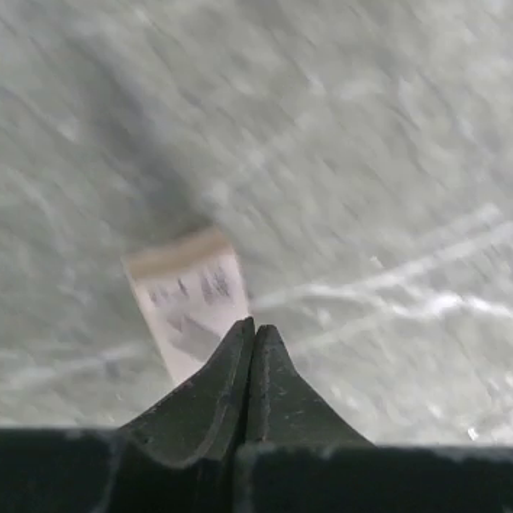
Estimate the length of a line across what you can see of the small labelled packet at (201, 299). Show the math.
Real size ≈ 3.1 cm
Opposite edges: (146, 323), (242, 282)
Apparent size = √((242 - 146)² + (323 - 282)²) = 104 px
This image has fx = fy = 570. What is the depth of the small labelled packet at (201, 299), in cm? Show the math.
Distance from the camera = focal length · real size / apparent size = 570 · 3.1 / 104 = 17.0 cm
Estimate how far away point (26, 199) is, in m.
0.149
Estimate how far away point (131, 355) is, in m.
0.195
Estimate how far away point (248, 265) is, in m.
0.189
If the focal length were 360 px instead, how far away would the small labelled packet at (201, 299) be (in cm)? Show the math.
Distance from the camera = focal length · real size / apparent size = 360 · 3.1 / 104 = 10.7 cm
